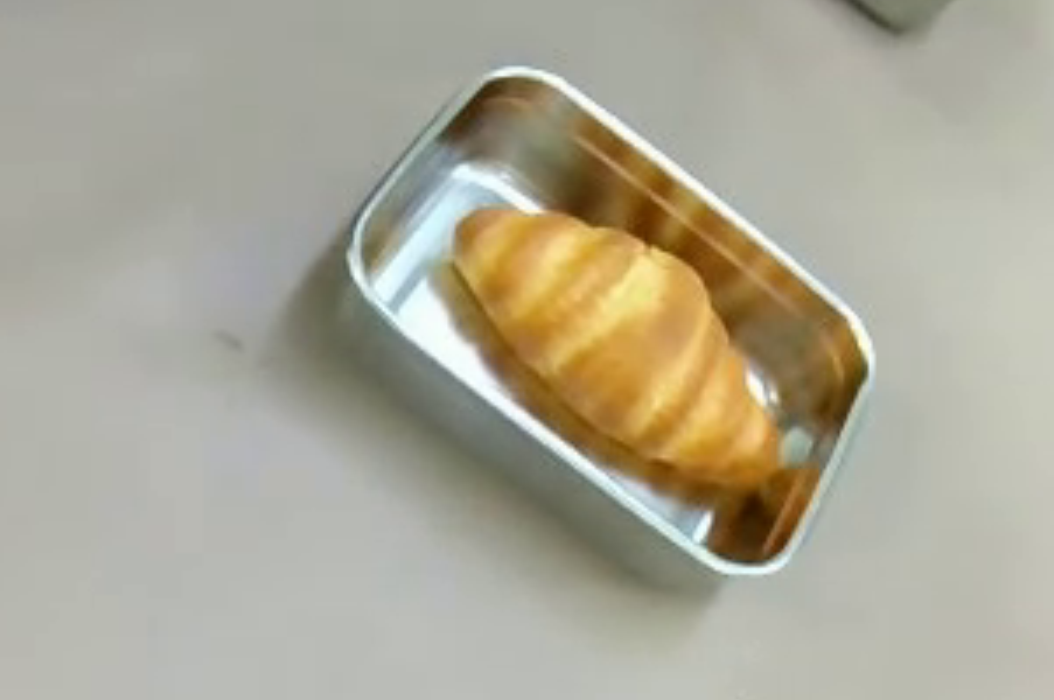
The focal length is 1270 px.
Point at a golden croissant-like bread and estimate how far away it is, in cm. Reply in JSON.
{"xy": [607, 316], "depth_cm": 43.8}
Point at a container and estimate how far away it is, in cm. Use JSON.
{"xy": [523, 141], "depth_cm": 46.6}
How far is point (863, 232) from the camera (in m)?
0.548
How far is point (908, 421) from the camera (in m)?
0.516
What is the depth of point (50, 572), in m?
0.392
